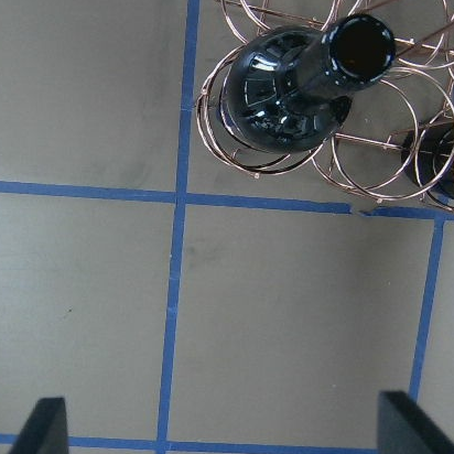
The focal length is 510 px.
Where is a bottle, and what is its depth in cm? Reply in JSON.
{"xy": [292, 79], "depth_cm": 24.7}
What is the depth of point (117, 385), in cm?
47.7
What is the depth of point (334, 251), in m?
0.465
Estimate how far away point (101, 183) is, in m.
0.448
